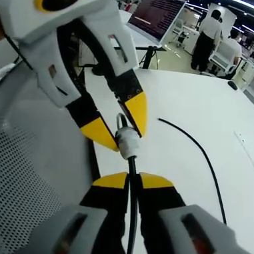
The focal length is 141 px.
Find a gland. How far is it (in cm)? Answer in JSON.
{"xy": [125, 140], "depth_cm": 12.2}
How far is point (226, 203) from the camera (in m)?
0.28
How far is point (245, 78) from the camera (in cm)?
400.1
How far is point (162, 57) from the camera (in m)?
3.19
